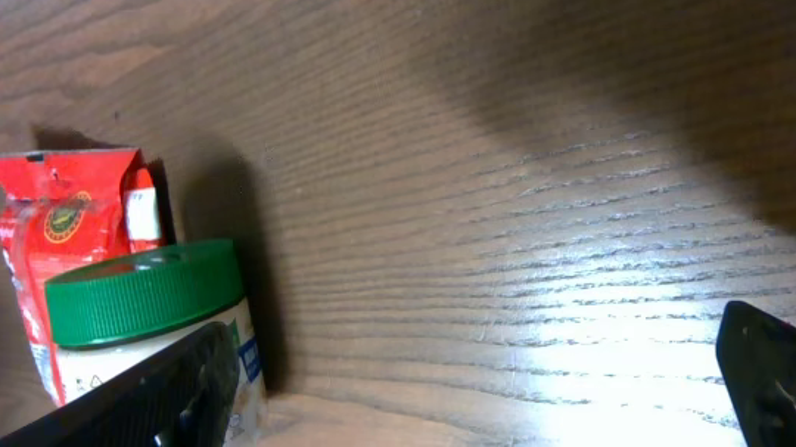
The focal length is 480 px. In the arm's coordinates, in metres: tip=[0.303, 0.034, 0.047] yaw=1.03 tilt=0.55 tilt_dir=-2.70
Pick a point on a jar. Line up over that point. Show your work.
Jar: at (133, 301)
Going straight down, the gripper lands at: (553, 269)
Error right in the image ≈ -0.136 m
Error up in the image ≈ -0.019 m
Image right, in the arm's axes = (cos(yaw), sin(yaw)) = (cos(1.03), sin(1.03)) = (0.515, 0.857)
Image up, in the arm's axes = (-sin(yaw), cos(yaw)) = (-0.857, 0.515)
Move = error right × image right + error up × image up = -0.136 × (0.515, 0.857) + (-0.019) × (-0.857, 0.515) = (-0.054, -0.126) m
New position = tip + move = (0.303, 0.034) + (-0.054, -0.126) = (0.249, -0.092) m
Distance to move = √((-0.054)² + (-0.126)²) = 0.137 m
Already lined up (within 0.02 m)? 0.137 ≥ 0.02, so no
